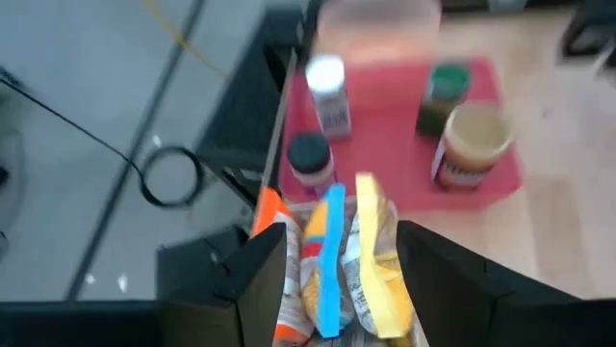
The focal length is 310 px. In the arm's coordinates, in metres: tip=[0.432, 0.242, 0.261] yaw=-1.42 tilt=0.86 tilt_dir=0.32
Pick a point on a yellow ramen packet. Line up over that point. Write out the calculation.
Yellow ramen packet: at (377, 265)
Spot straight below the gripper: (362, 288)
Error right in the image ≈ 0.012 m
Error up in the image ≈ 0.015 m
Image right, in the arm's axes = (cos(yaw), sin(yaw)) = (cos(-1.42), sin(-1.42)) = (0.150, -0.989)
Image up, in the arm's axes = (-sin(yaw), cos(yaw)) = (0.989, 0.150)
Move = error right × image right + error up × image up = 0.012 × (0.150, -0.989) + 0.015 × (0.989, 0.150) = (0.017, -0.010) m
Target = tip + move = (0.432, 0.242) + (0.017, -0.010) = (0.449, 0.232) m
Length of the move = √(0.017² + (-0.010)²) = 0.01972 m
Lined up already (within 0.02 m)? 0.01972 < 0.02, so yes
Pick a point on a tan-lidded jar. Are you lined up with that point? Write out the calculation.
Tan-lidded jar: at (471, 145)
Spot straight below the gripper: (362, 288)
Error right in the image ≈ 0.107 m
Error up in the image ≈ 0.124 m
Image right, in the arm's axes = (cos(yaw), sin(yaw)) = (cos(-1.42), sin(-1.42)) = (0.150, -0.989)
Image up, in the arm's axes = (-sin(yaw), cos(yaw)) = (0.989, 0.150)
Move = error right × image right + error up × image up = 0.107 × (0.150, -0.989) + 0.124 × (0.989, 0.150) = (0.139, -0.087) m
Target = tip + move = (0.432, 0.242) + (0.139, -0.087) = (0.571, 0.155) m
Length of the move = √(0.139² + (-0.087)²) = 0.164 m
Lined up (within 0.02 m)? 0.164 ≥ 0.02, so no
